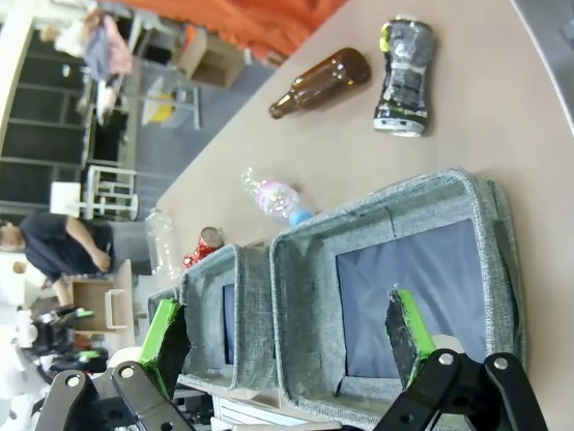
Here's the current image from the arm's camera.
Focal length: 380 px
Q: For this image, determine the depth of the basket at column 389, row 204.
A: 0.371 m
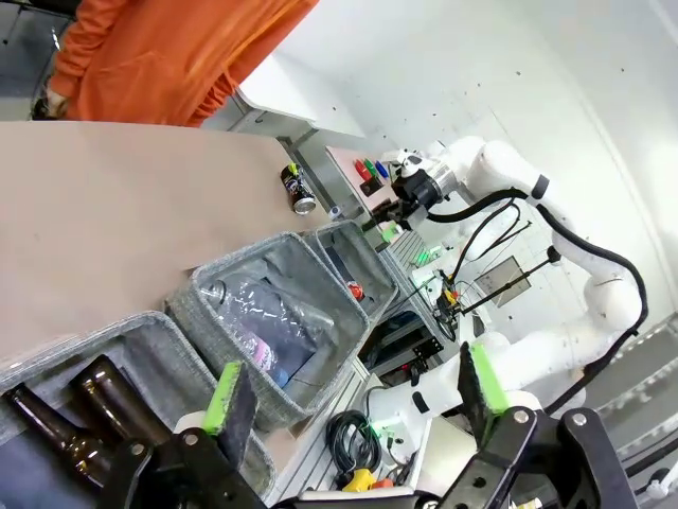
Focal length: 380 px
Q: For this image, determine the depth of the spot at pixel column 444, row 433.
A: 1.061 m
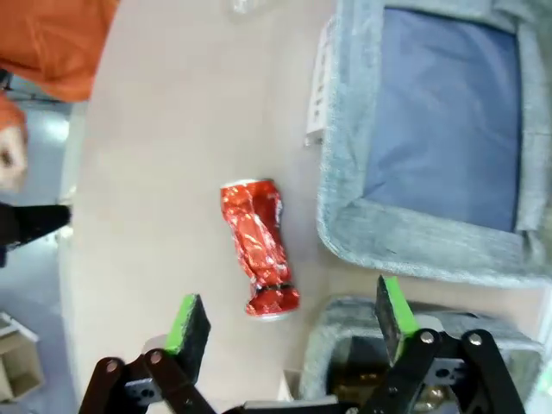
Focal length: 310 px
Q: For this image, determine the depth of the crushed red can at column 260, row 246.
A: 0.269 m
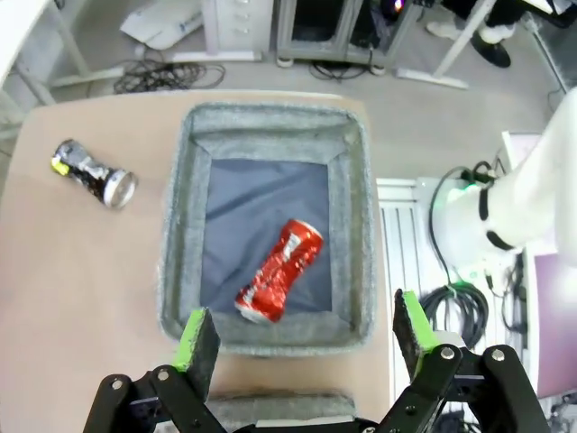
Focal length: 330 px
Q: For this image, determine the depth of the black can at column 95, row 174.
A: 0.365 m
